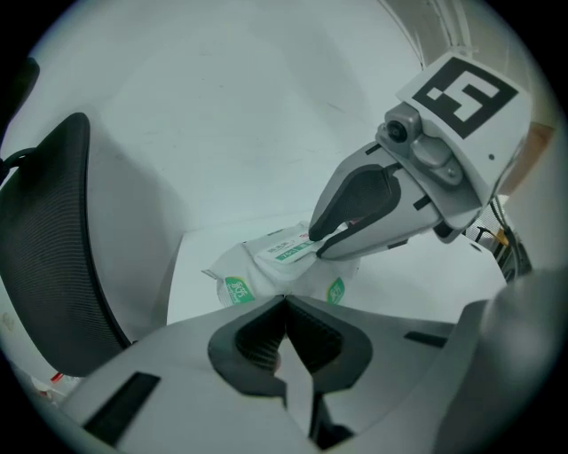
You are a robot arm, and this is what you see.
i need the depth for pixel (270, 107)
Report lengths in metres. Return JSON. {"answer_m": 0.230}
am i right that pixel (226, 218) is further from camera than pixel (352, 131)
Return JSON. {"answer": false}
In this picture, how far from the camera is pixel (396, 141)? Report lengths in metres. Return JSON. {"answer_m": 0.074}
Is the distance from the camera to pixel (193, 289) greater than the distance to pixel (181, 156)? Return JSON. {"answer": false}
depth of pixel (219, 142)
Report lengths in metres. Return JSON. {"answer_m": 0.220}
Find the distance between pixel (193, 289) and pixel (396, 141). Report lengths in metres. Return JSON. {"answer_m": 0.258}
